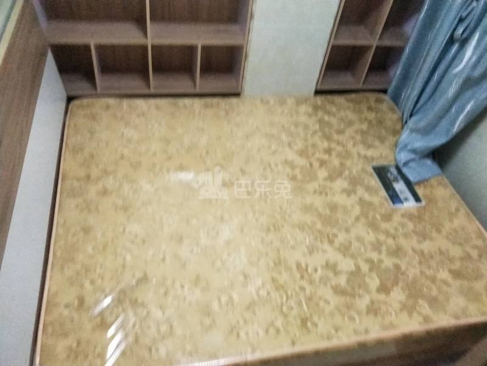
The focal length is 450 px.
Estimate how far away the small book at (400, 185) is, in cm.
214.5
